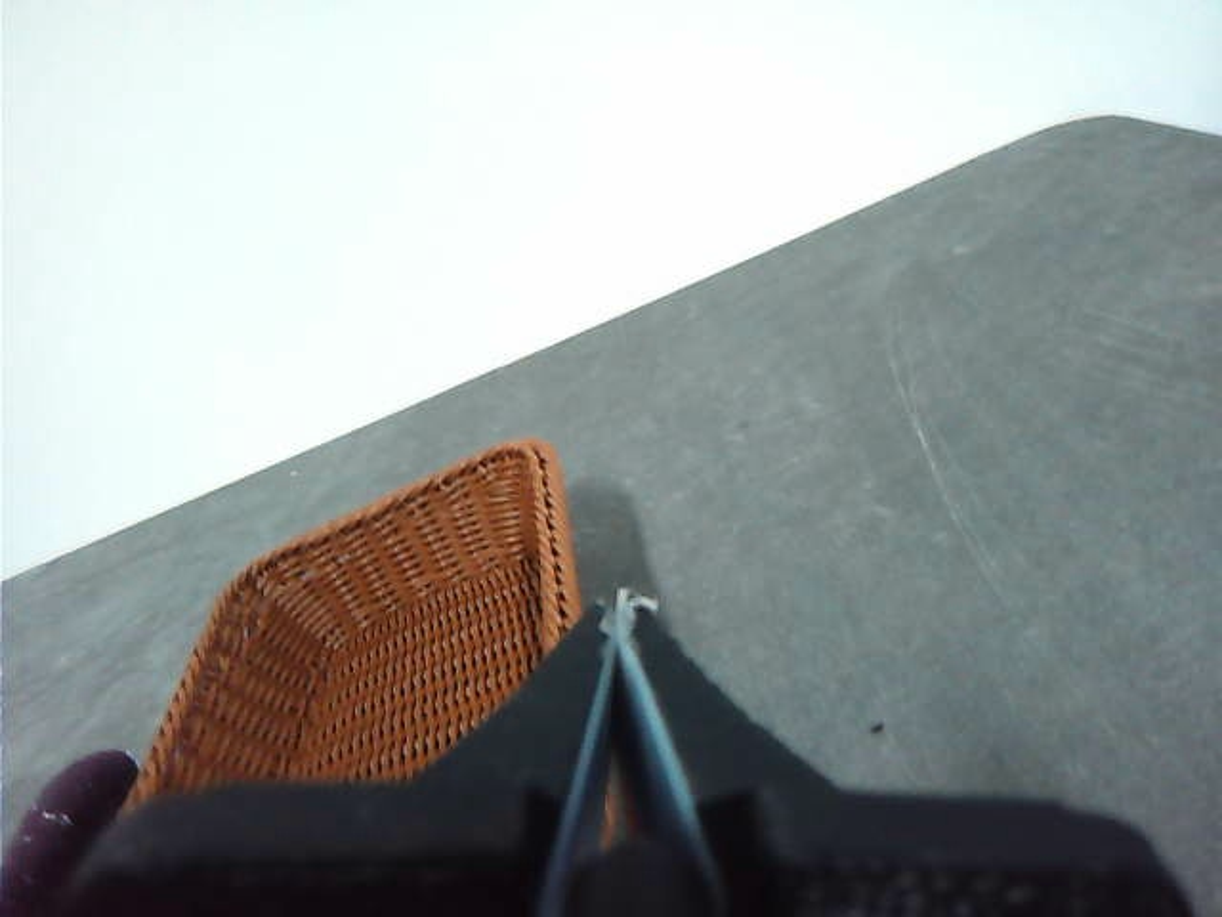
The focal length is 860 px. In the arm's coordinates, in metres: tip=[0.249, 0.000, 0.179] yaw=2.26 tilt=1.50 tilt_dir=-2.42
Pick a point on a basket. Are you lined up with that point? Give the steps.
Basket: at (380, 633)
Going straight down, the gripper lands: below the image
Offset right in the image ≈ -0.193 m
Offset up in the image ≈ 0.263 m
Image right, in the arm's axes = (cos(yaw), sin(yaw)) = (cos(2.26), sin(2.26)) = (-0.636, 0.772)
Image up, in the arm's axes = (-sin(yaw), cos(yaw)) = (-0.772, -0.636)
Move = offset right × image right + offset up × image up = -0.193 × (-0.636, 0.772) + 0.263 × (-0.772, -0.636) = (-0.080, -0.316) m
Goal = tip + move = (0.249, 0.000) + (-0.080, -0.316) = (0.169, -0.316) m
Length of the move = √((-0.080)² + (-0.316)²) = 0.326 m
Lined up (within 0.02 m)? 0.326 ≥ 0.02, so no
